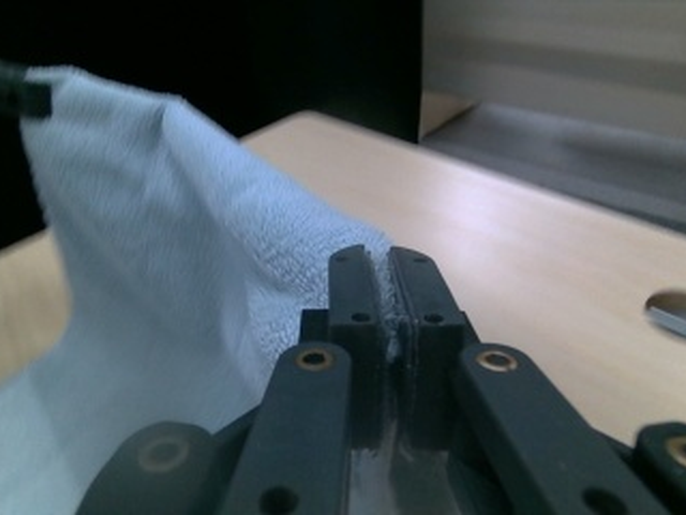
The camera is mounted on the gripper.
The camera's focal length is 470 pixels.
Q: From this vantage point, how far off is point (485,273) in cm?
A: 37.6
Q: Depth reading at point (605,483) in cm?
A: 4.8
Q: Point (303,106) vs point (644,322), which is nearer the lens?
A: point (644,322)
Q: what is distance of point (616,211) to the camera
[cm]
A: 142.4
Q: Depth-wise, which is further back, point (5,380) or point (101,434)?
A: point (5,380)
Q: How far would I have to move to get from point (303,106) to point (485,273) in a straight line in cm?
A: 87.9
